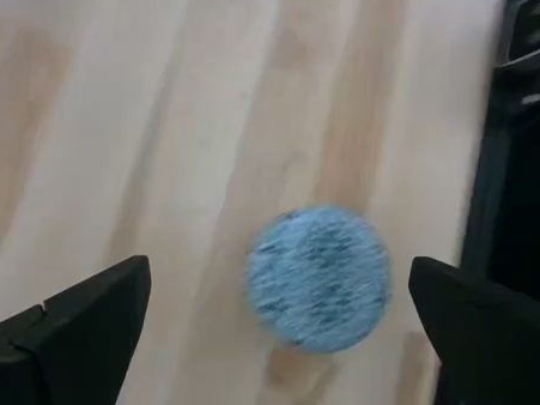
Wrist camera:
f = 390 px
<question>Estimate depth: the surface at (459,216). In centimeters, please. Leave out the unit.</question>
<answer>23.1</answer>
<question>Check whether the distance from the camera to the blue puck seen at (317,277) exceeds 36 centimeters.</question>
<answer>Nope</answer>
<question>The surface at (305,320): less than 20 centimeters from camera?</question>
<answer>Yep</answer>
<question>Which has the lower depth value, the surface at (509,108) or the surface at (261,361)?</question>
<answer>surface at (261,361)</answer>
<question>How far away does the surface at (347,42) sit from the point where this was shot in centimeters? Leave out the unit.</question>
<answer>22.0</answer>
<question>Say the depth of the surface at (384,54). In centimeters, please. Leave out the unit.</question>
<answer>22.7</answer>
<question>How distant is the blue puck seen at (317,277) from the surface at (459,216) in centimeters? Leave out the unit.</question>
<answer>11.9</answer>
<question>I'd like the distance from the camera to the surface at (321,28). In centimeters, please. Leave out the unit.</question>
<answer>21.6</answer>
